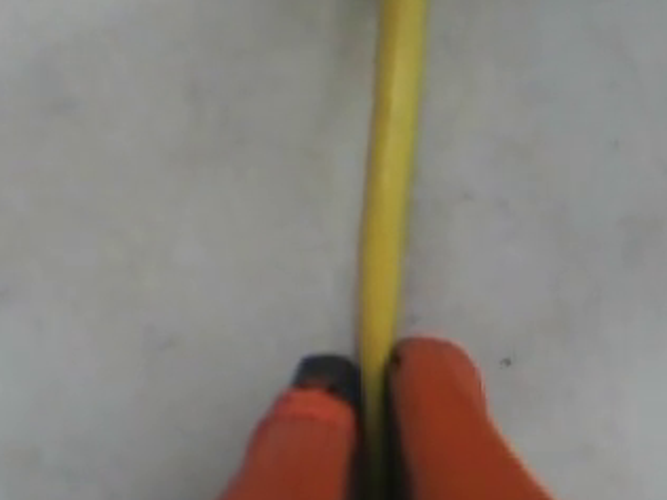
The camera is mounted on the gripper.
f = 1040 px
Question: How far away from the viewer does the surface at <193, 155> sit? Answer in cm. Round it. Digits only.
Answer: 13

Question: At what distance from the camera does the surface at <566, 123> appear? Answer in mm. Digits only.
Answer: 138

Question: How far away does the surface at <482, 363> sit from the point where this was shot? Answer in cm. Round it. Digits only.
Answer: 14

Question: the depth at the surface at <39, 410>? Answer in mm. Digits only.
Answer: 136

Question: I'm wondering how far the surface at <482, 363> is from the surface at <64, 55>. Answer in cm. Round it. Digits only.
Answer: 7

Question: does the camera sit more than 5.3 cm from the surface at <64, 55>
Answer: Yes

